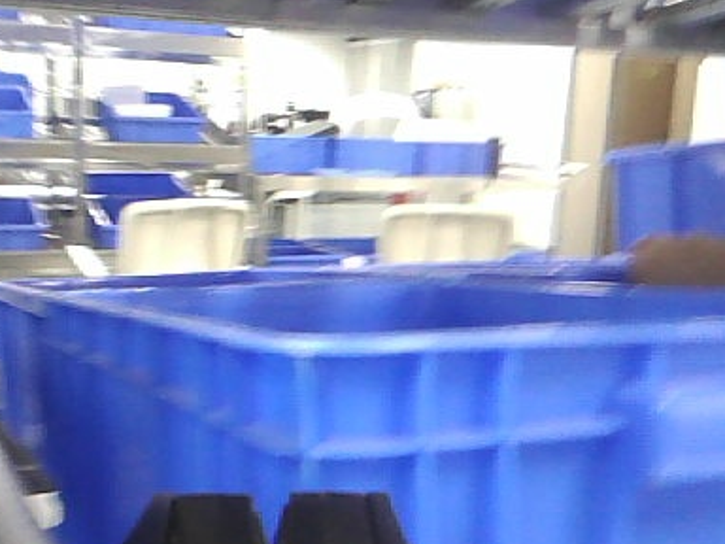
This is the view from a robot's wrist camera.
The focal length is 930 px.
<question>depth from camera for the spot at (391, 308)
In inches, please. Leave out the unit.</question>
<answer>28.7</answer>
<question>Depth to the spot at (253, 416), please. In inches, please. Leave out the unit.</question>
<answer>10.3</answer>
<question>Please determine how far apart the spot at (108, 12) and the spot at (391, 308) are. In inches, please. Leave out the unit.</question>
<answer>17.4</answer>
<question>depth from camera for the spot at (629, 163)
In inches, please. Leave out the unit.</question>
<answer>54.3</answer>
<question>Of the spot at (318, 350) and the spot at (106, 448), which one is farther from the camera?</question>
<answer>spot at (106, 448)</answer>
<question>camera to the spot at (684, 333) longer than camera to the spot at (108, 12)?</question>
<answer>No</answer>
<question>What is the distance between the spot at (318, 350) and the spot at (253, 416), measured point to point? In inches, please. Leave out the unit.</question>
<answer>1.6</answer>
